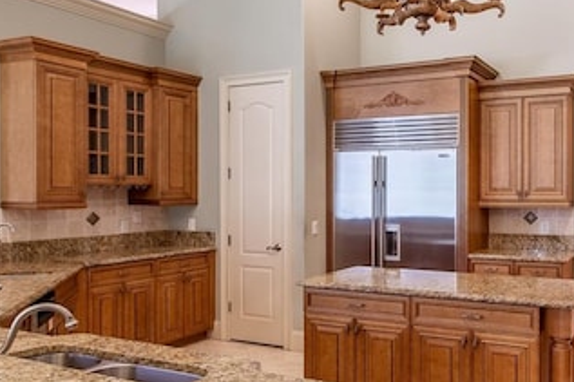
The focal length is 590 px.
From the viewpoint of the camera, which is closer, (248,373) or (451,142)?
(248,373)

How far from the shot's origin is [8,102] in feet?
16.4

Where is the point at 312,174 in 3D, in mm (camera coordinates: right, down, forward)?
(250, -144, 5446)

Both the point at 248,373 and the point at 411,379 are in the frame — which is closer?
the point at 248,373

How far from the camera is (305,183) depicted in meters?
5.37

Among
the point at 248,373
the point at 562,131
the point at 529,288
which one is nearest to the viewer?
the point at 248,373

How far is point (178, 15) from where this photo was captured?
6279 mm

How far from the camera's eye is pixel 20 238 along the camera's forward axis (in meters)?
5.12

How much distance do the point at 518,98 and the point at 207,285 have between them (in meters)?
3.34

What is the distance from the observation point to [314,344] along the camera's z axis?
11.3 ft

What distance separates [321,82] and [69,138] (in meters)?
2.15

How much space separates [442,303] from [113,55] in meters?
4.17

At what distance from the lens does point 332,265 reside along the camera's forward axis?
5.52 meters

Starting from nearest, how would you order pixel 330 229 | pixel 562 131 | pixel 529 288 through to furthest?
pixel 529 288
pixel 562 131
pixel 330 229

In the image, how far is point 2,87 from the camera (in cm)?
503

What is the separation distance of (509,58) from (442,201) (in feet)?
5.06

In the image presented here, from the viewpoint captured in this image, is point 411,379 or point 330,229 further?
point 330,229

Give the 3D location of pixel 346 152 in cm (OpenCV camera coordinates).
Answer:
(57, -35, 549)

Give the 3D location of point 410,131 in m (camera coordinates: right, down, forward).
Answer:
(1.08, -0.52, 5.10)

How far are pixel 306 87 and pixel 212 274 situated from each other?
1.99m

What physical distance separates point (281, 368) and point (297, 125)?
2.11 meters

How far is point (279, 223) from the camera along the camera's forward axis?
18.1 ft

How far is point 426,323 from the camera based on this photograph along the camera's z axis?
9.93 ft
